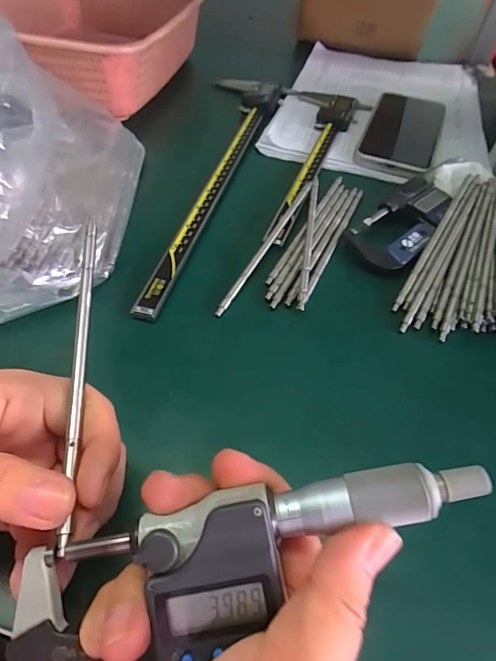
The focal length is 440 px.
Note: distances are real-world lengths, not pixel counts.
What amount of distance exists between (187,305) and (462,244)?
0.207 meters

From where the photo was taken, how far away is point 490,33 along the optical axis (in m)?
0.582

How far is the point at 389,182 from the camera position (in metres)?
0.405

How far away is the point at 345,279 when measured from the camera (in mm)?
319

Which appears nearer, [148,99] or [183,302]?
[183,302]

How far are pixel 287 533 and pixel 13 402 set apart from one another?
11.7 cm

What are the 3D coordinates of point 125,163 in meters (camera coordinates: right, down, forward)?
(-0.096, -0.130, 0.340)

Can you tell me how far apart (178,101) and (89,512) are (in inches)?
18.14

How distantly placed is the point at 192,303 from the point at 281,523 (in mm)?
179

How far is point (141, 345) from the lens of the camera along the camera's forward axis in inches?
10.81

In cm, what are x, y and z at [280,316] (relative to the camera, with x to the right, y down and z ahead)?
(2.2, -1.0, 29.3)

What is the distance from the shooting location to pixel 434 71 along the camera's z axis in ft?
1.838

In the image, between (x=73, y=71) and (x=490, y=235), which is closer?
(x=490, y=235)

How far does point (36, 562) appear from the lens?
0.479ft

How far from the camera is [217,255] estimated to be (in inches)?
12.83

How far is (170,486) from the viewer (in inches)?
5.68

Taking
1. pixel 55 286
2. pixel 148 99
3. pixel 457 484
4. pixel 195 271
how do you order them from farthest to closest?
pixel 148 99
pixel 195 271
pixel 55 286
pixel 457 484

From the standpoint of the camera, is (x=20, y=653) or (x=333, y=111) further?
(x=333, y=111)

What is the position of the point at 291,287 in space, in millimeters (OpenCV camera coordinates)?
(30, -30, 303)

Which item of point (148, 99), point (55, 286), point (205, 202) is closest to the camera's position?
point (55, 286)

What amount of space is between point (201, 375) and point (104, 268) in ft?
0.330

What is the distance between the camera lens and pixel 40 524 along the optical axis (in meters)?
0.148

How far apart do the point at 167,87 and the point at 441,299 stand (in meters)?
0.373
